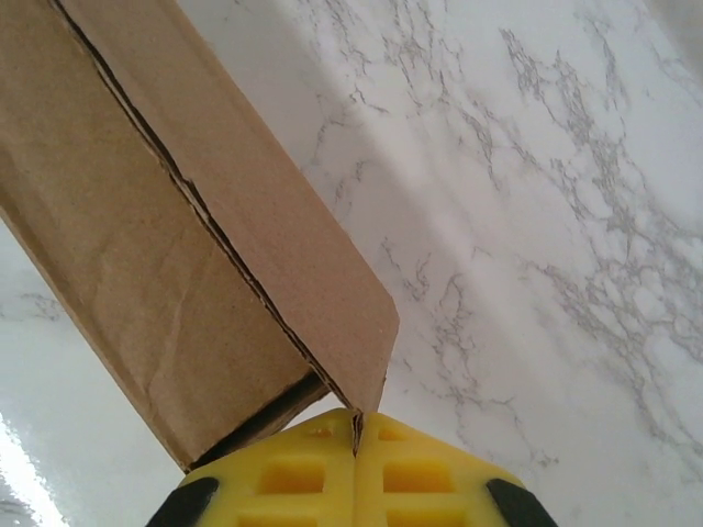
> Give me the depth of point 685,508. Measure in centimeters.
Somewhere near 31.8 centimeters.
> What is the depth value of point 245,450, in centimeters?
Somewhere near 7.2 centimeters.
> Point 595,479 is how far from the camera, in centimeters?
30.3 centimeters.
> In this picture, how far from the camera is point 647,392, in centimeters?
About 32.8 centimeters from the camera.
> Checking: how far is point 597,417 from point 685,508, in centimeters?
Estimated: 9.8 centimeters.
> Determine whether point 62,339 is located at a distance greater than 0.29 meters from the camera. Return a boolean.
False
